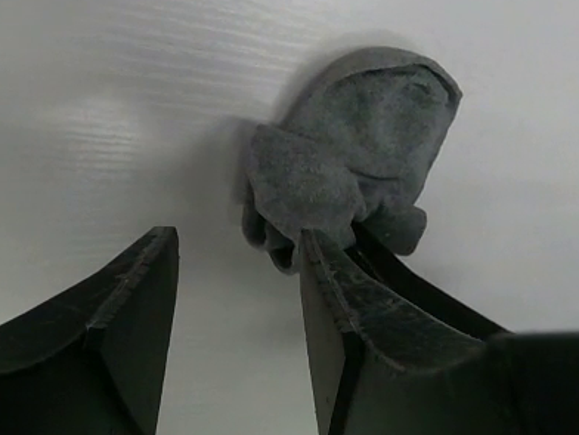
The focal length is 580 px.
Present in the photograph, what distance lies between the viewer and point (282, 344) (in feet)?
0.918

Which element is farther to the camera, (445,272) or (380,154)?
(445,272)

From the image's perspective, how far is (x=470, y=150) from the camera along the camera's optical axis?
0.282 metres

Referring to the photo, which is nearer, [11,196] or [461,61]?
[11,196]

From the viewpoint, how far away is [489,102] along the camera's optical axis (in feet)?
0.897

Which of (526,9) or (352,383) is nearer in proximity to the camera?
(352,383)

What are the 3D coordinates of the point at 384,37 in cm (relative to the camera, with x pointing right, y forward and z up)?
(3.8, 22.8, 7.2)

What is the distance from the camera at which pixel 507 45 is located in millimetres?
262

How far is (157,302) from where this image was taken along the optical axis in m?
0.119

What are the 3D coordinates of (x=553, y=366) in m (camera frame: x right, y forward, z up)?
(0.015, 0.035, -0.009)

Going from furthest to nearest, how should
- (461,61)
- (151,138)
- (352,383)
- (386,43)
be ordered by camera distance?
(461,61) > (386,43) > (151,138) > (352,383)

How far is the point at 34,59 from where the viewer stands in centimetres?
17.0

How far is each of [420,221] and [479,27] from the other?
89 mm

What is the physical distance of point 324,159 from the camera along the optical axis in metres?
0.220

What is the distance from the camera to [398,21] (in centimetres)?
22.8

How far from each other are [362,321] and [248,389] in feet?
0.686

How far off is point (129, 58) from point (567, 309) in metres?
0.338

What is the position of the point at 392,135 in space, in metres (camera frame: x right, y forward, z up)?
(0.043, 0.242, 0.035)

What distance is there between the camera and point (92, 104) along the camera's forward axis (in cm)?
18.5

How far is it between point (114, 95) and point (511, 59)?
183 millimetres

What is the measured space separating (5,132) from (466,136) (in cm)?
20.1

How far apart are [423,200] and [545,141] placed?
8.1cm

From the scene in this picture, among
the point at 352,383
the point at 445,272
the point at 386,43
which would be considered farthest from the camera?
the point at 445,272
